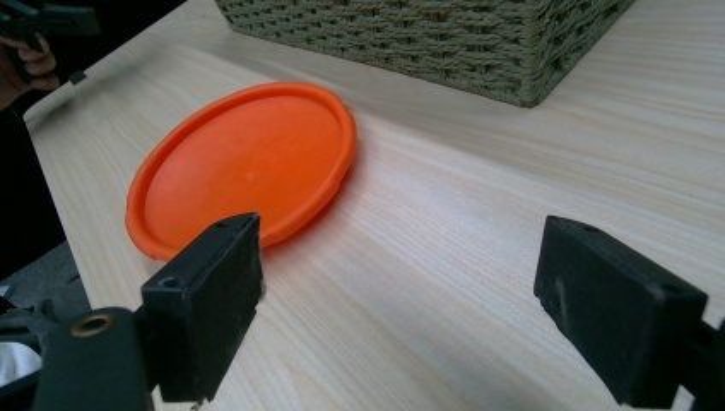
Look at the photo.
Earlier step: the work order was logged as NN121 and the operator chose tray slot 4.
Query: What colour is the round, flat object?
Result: Orange
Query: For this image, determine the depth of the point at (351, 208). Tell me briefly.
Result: Somewhere near 203 millimeters.
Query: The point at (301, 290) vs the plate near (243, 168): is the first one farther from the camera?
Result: no
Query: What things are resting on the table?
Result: A plate and a woven basket
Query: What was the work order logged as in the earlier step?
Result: The work order was logged as NN121.
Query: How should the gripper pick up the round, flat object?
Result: Close the jaws gently on its raised rim and lift it slowly.
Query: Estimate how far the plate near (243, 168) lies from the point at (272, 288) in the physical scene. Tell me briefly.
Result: Just about 100 millimeters.
